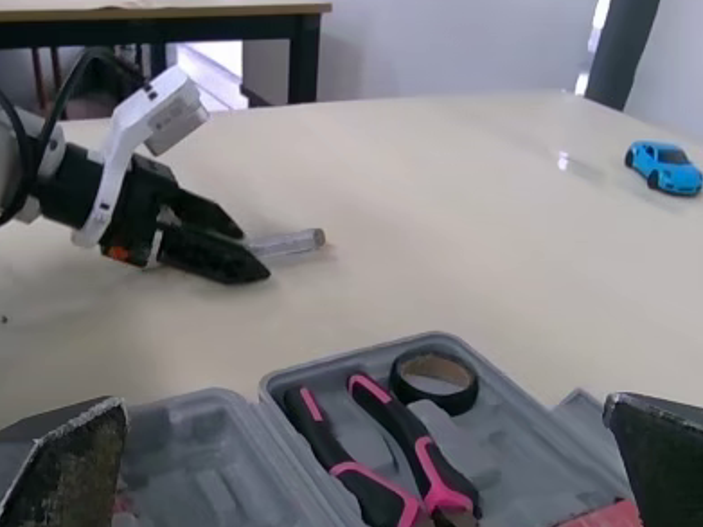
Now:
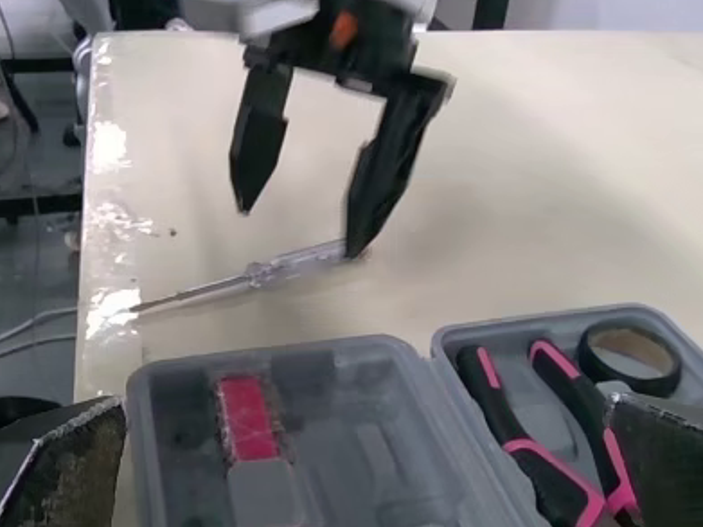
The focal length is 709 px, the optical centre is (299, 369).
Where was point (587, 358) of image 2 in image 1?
[397, 384]
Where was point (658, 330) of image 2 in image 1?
[456, 351]
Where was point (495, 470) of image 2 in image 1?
[323, 492]
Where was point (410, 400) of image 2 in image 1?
[242, 442]
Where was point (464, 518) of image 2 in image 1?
out of view
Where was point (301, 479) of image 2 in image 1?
out of view
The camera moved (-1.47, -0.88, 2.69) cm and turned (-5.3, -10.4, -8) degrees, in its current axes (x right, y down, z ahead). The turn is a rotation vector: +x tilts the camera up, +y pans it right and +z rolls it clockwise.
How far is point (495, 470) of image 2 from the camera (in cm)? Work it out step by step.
Match in image 1: (323, 492)
Lens distortion: small
Corrected for the turn = (323, 492) rotated by (5.3, 10.4, 8) degrees = (440, 438)
Parallax in x = 440 − 495 = -55 px
Pixels from centre = 440 − 299 = 141 px
Depth = (focal length × move right − pixels from centre × move ahead) / parallax = (709 × (-1.47) − 141 × 2.69) / (-55) = (-1042.23 − 379.29) / (-55) = -1421.52 / (-55) = 25.8 cm
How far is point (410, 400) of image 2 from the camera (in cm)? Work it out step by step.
Match in image 1: (242, 442)
Lens distortion: small
Corrected for the turn = (242, 442) rotated by (5.3, 10.4, 8) degrees = (366, 377)
Parallax in x = 366 − 410 = -44 px
Pixels from centre = 366 − 299 = 67 px
Depth = (focal length × move right − pixels from centre × move ahead) / parallax = (709 × (-1.47) − 67 × 2.69) / (-44) = (-1042.23 − 180.23) / (-44) = -1222.46 / (-44) = 27.8 cm
